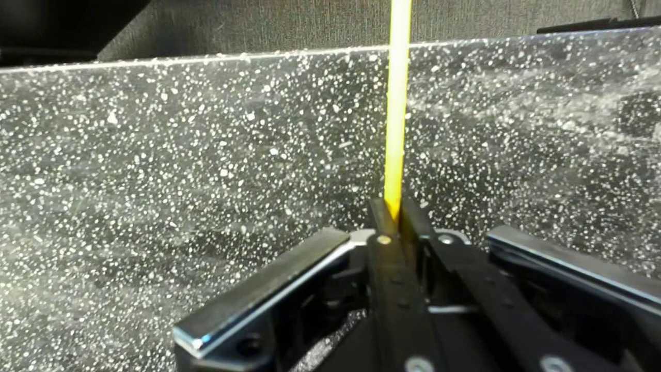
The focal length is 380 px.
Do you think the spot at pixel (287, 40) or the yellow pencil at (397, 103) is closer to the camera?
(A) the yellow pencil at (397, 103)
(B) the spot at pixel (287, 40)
(A)
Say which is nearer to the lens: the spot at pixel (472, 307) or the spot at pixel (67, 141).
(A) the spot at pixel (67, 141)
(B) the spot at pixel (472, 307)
(B)
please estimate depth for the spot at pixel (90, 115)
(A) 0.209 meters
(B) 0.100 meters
(A)
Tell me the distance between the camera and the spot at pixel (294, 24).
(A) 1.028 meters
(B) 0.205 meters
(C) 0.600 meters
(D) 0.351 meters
(A)
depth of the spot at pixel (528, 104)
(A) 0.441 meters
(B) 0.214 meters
(B)
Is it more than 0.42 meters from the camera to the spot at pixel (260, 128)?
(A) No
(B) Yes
(A)
